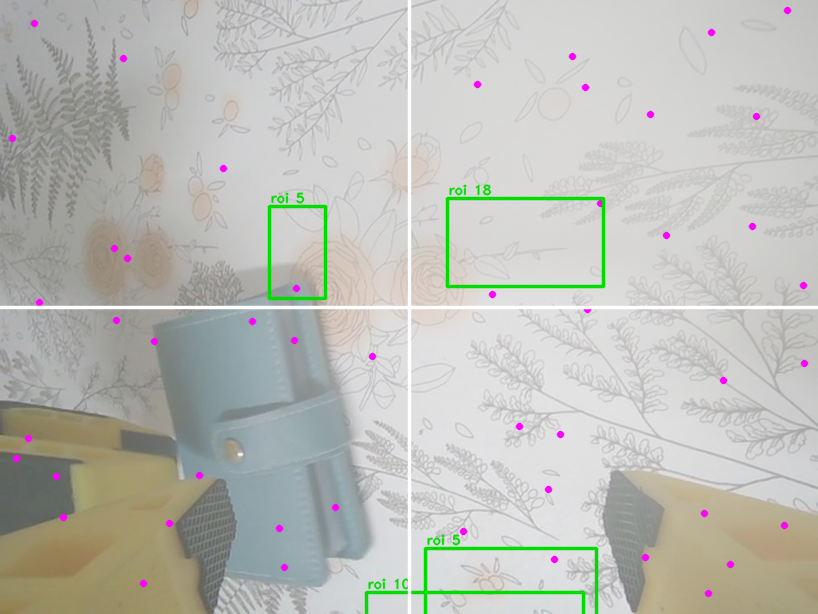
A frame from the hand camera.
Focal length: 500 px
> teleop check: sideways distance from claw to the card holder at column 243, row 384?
Should be 61 mm left.
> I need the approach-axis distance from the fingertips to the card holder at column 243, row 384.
It's 81 mm.
